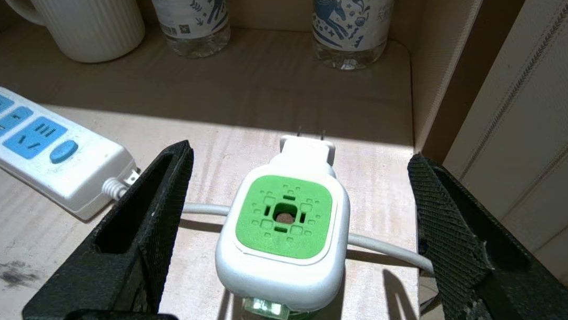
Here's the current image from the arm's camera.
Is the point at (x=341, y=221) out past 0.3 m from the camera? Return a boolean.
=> False
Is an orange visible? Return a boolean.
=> False
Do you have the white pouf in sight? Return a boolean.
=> False
